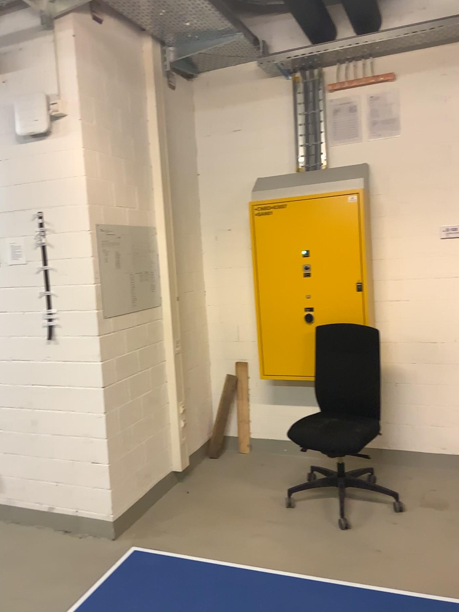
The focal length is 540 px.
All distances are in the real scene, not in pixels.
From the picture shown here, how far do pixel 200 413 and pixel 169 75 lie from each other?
253 cm

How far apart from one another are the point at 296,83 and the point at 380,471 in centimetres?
285

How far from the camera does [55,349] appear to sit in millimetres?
3147

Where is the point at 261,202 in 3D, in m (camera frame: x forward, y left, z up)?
(3.81, -0.22, 0.73)

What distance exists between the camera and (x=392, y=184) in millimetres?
3761

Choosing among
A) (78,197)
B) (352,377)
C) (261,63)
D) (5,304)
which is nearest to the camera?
(78,197)

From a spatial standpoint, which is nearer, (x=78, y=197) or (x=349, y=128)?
(x=78, y=197)

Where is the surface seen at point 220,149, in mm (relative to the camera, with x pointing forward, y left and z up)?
(4212, 70, 1232)

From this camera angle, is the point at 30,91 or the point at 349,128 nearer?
the point at 30,91

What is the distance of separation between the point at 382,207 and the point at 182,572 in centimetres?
299

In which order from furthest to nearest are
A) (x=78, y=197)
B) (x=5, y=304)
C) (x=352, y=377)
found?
(x=352, y=377) > (x=5, y=304) > (x=78, y=197)

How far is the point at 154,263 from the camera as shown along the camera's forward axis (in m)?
3.56

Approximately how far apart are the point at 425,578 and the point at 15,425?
2442mm

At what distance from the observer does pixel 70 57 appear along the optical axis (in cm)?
286

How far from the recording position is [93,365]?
3.05 metres

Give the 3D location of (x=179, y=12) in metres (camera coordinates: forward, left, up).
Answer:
(3.11, 0.29, 1.71)

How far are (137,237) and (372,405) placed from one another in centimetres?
188

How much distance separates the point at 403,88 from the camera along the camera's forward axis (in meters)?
3.66

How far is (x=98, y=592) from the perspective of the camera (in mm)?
1414

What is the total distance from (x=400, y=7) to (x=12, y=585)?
4.18 m

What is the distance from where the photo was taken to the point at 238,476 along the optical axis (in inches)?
153

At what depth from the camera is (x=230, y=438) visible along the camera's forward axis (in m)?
4.50

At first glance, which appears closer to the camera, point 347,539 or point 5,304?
point 347,539
